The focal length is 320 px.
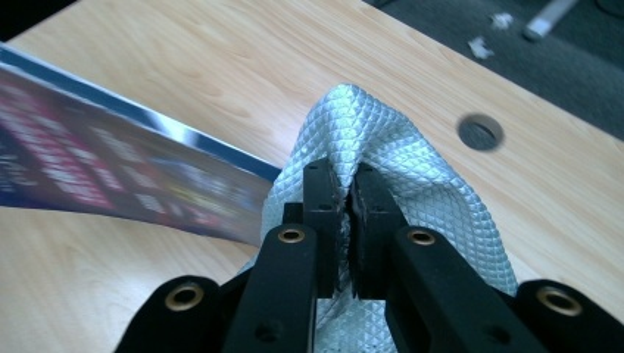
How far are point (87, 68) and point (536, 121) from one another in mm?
545

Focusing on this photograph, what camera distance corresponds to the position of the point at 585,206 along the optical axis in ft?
1.00

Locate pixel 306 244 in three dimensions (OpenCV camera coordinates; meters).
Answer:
(-0.001, 0.015, 0.070)

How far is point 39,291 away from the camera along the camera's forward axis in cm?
29.1

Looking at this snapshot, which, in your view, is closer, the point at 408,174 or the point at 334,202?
the point at 334,202

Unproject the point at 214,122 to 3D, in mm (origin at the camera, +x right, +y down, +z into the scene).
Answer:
(-110, -62, 363)

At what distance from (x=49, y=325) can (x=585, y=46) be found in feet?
5.62

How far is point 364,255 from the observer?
0.263 ft

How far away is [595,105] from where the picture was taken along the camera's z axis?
1.10 m

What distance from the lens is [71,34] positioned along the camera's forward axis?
1.431ft

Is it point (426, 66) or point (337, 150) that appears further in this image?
point (426, 66)

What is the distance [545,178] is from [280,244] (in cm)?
34.7

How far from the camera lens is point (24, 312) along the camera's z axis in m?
0.28

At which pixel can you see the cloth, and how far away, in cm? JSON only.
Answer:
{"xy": [398, 155], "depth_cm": 11.8}

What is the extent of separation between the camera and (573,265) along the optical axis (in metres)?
0.28

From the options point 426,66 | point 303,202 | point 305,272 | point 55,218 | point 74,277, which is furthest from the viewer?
point 426,66

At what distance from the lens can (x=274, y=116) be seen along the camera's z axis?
0.36 metres

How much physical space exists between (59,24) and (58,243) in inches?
12.95
